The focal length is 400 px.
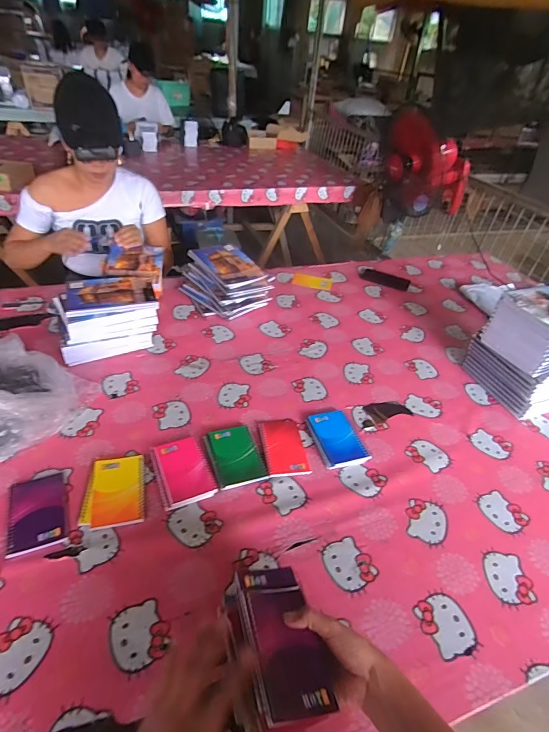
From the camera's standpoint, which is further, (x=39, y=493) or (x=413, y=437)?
(x=413, y=437)

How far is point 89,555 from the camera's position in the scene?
61.2 centimetres

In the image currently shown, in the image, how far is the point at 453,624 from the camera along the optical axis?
59.0 cm

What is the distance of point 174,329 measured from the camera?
43.45 inches

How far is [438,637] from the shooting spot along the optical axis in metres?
0.574

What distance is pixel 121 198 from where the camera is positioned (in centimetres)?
131.9

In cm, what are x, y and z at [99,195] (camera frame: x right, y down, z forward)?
(-56.7, -55.3, 129.4)

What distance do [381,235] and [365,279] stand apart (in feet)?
3.827

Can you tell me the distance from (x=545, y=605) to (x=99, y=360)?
995mm

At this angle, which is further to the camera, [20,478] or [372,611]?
[20,478]

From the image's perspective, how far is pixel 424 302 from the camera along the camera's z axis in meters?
1.364

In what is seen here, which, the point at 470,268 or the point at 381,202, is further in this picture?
the point at 381,202

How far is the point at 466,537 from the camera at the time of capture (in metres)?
0.698

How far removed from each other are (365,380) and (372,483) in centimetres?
31.0

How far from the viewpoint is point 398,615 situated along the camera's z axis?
590 millimetres

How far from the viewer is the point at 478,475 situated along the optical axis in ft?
2.653

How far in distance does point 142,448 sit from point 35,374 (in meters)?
0.267

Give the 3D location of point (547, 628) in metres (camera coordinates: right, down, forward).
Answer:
(0.412, 0.396, 0.603)

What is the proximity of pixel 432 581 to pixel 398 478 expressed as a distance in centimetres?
18.9

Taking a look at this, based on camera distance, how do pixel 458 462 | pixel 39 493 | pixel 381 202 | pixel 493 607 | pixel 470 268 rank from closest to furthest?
pixel 493 607, pixel 39 493, pixel 458 462, pixel 470 268, pixel 381 202

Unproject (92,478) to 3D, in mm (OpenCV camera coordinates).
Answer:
(-321, 198, 704)

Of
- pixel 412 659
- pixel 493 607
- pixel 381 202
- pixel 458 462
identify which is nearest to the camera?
pixel 412 659

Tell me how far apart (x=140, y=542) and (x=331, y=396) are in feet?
1.652
